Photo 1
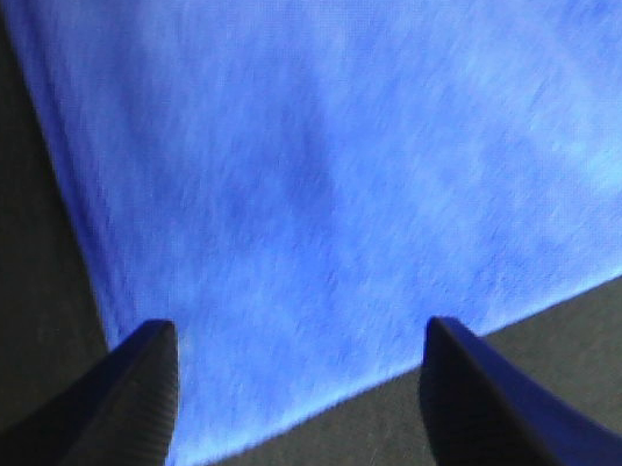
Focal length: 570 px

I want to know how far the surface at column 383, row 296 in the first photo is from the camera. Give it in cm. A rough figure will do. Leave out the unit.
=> 20
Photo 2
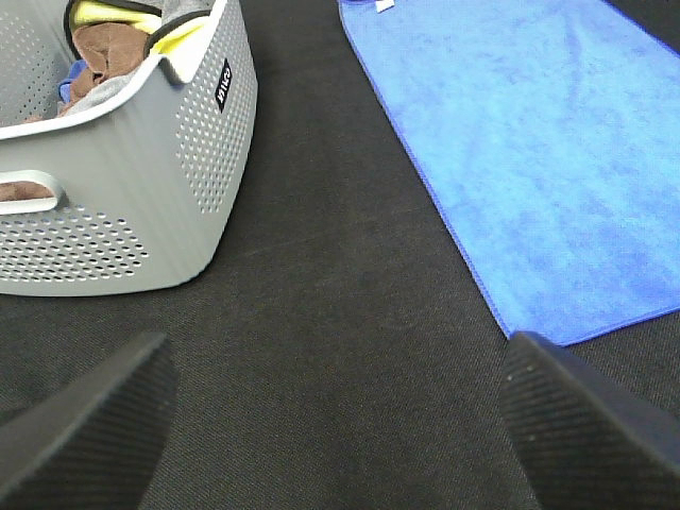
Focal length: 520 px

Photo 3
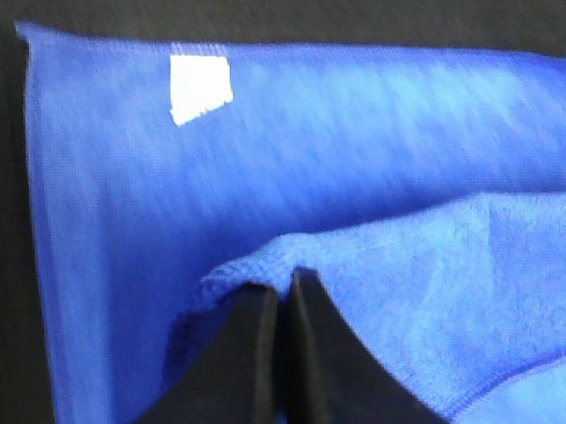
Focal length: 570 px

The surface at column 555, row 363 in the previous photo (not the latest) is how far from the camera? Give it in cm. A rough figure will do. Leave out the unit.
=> 10
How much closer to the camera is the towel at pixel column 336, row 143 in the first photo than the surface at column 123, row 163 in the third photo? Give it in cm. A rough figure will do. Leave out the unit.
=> 4
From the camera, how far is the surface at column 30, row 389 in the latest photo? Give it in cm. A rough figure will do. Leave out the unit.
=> 20
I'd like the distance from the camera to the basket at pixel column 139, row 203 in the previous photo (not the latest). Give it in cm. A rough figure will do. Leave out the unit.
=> 37
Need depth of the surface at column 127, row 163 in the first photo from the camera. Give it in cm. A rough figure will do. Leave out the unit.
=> 15
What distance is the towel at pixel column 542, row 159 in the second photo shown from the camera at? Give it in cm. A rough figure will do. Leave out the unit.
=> 52
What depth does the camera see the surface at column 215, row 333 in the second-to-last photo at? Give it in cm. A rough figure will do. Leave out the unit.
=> 43
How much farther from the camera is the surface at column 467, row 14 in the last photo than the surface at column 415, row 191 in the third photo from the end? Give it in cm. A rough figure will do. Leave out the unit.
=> 14
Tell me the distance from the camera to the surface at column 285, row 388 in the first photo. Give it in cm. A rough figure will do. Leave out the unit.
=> 19
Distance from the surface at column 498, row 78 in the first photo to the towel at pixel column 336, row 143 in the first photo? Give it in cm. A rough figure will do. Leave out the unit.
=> 7
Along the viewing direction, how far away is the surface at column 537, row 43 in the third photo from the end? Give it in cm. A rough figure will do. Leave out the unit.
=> 21
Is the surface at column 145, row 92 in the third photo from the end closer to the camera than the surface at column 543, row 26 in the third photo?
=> Yes.
